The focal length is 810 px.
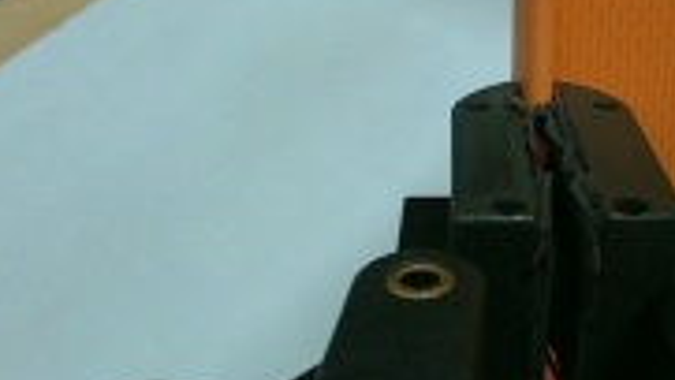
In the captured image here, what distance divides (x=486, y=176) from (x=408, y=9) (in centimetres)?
28.1

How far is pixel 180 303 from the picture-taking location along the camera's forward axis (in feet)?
0.938

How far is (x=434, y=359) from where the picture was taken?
62 millimetres

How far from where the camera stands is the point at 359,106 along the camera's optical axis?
321mm

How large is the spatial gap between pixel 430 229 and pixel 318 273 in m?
0.191

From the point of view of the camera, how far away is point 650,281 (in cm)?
7.1

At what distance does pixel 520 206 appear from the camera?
0.075m

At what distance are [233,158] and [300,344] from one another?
0.298ft

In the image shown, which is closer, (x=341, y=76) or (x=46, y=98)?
(x=341, y=76)

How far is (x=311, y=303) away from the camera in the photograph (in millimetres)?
271

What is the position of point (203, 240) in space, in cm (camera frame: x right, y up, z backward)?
(-4.6, -1.7, -30.1)

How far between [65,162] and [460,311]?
307 mm

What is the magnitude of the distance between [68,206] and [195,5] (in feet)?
0.392

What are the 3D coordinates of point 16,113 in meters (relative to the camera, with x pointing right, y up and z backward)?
(-0.140, 0.035, -0.381)

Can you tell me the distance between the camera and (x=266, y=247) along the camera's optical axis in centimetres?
29.0

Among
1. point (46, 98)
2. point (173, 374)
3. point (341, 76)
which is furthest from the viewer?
point (46, 98)

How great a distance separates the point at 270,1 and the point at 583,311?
32.8cm

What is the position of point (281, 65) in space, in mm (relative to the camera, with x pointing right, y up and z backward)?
(-23, 54, -351)

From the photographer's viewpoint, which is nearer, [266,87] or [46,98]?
[266,87]

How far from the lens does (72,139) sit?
357mm

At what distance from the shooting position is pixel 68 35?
0.409 m

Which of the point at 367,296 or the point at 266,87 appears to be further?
the point at 266,87

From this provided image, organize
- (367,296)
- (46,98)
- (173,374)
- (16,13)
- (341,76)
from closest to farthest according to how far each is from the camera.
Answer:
(367,296), (173,374), (341,76), (46,98), (16,13)
